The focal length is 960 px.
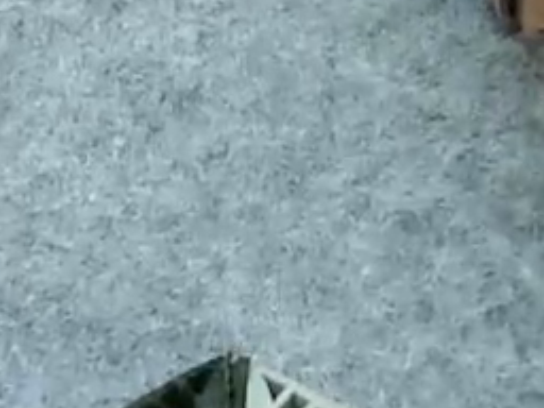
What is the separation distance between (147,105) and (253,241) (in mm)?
29

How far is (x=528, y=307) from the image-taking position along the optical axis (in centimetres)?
13.3

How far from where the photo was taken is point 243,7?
0.509ft

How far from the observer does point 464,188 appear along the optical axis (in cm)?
13.9

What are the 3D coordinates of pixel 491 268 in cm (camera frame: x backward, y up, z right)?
(-13.5, -0.9, 3.1)

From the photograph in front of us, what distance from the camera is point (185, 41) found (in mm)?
155

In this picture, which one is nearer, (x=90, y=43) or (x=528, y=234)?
(x=528, y=234)

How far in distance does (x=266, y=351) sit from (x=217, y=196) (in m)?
0.03

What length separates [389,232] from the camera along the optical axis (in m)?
0.14

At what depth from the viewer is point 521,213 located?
13.7 centimetres

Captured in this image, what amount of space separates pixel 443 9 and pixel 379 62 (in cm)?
1.3

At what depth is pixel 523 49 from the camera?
0.471 feet

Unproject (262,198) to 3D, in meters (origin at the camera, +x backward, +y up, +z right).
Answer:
(-0.145, 0.001, -0.001)

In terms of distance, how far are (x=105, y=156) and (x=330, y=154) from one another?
3.6cm

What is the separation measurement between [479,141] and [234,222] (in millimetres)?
38

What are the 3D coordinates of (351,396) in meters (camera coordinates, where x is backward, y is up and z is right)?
(-0.134, -0.027, 0.011)

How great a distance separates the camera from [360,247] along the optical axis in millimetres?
140

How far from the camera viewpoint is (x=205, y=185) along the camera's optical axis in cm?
14.8

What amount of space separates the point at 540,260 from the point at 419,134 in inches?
1.00
